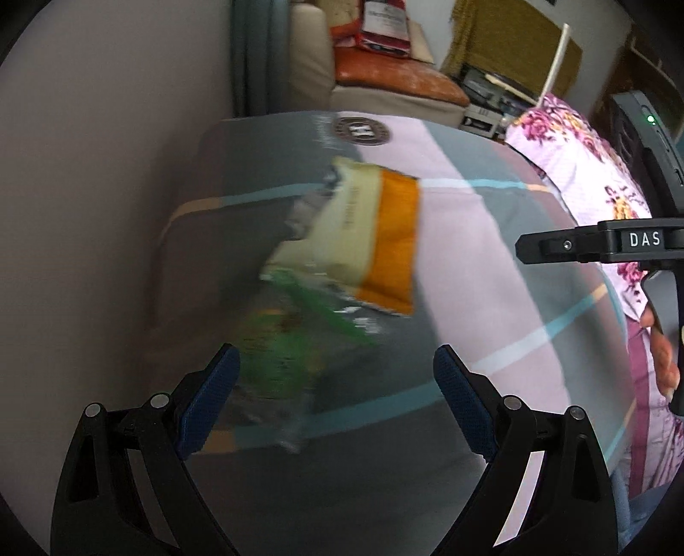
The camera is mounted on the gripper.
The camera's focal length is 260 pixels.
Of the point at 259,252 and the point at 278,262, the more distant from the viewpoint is the point at 259,252.
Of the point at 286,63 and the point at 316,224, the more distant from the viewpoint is the point at 286,63.
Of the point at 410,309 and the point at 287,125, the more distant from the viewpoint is the point at 287,125.
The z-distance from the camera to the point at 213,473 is 11.8 centimeters.
